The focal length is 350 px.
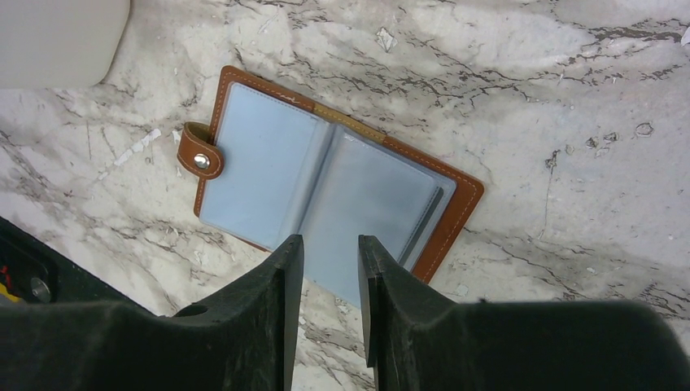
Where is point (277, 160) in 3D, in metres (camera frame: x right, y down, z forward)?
(-0.041, -0.021, 0.204)

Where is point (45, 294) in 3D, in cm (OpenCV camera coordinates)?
(-32.0, 10.2, 36.9)

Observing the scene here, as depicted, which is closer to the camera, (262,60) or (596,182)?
(596,182)

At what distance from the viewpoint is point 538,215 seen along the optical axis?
0.174 m

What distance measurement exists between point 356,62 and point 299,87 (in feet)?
0.122

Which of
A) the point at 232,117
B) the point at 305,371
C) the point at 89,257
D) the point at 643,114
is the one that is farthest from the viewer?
the point at 89,257

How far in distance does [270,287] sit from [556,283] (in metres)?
0.158

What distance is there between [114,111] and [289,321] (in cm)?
24.5

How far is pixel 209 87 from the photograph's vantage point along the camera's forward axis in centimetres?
22.4

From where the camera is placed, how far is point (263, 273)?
0.099 m

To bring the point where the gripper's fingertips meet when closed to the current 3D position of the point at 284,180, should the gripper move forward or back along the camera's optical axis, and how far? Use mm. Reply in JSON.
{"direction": "forward", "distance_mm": 58}

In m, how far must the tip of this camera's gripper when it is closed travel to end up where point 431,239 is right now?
0.067

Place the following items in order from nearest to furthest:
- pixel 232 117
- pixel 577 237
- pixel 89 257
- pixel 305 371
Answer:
1. pixel 577 237
2. pixel 232 117
3. pixel 305 371
4. pixel 89 257

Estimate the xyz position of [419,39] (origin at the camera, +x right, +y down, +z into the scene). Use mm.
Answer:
(35, -77, 171)

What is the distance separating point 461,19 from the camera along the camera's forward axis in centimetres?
16.2

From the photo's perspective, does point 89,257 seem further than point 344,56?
Yes

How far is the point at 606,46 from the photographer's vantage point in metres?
0.145

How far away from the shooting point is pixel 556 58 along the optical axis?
6.00 inches

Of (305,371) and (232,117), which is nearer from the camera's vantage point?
(232,117)

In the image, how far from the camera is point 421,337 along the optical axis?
0.146 ft

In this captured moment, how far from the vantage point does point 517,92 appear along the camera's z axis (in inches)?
6.36

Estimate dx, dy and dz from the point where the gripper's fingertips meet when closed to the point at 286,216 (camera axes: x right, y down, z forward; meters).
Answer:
(-0.031, -0.007, 0.067)

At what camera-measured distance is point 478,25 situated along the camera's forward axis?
16.0cm

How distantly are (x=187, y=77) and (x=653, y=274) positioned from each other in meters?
0.280

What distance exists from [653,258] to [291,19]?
0.215 metres

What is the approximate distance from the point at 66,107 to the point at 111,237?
0.371 ft

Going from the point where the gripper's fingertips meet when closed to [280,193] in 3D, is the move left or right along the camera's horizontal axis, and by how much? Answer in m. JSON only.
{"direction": "left", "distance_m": 0.033}
